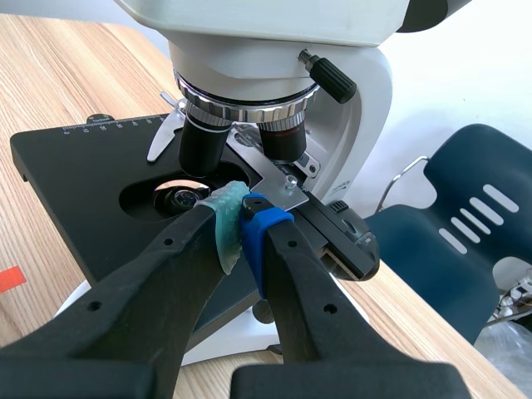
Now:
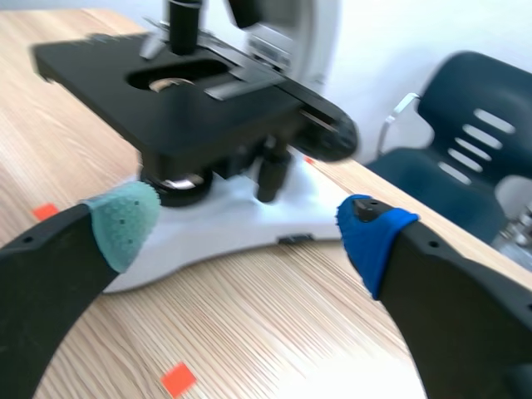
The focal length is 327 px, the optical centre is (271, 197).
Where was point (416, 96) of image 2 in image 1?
[425, 158]
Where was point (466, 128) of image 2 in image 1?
[473, 201]
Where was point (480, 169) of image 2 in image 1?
[477, 240]
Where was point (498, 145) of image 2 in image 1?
[499, 221]
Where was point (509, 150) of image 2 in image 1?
[510, 229]
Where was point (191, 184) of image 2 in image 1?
hidden
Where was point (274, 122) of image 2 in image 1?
hidden
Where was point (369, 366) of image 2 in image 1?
out of view
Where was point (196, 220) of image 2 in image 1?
hidden
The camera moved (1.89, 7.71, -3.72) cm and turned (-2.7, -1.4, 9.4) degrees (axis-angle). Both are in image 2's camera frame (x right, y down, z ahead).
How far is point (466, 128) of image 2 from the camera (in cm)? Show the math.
Same point in image 1: (473, 201)
Lens distortion: small
With the camera's turn undone = (473, 201) rotated by (2.7, 1.4, -9.4) degrees = (481, 151)
Parallax in y = 151 - 128 = 23 px
Pixels from centre = 151 - 197 = -46 px
Depth = (focal length * move down - pixels from centre * move ahead) / parallax = (327 * 7.71 - (-46) * (-3.72)) / 23 = (2521.17 - 171.12) / 23 = 2350.05 / 23 = 102.2 cm
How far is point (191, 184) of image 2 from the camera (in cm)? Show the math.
Same point in image 1: hidden, so can't triangulate
Depth ≈ 27.6 cm
